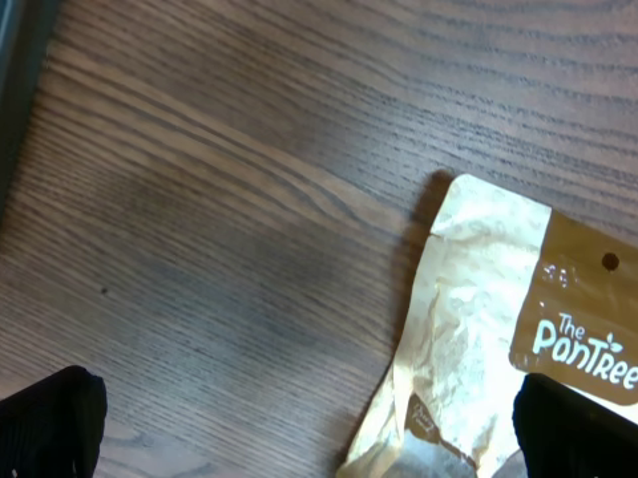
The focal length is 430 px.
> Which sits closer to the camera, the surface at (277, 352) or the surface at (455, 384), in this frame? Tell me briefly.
Going with the surface at (455, 384).
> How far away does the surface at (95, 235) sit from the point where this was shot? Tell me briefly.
I'd say 7.9 in.
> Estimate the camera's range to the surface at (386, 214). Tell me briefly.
It's about 7.8 in away.
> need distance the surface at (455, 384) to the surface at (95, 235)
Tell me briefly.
Best guess: 6.8 in.
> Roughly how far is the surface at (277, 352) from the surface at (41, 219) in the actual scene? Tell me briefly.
Estimated: 5.1 in.
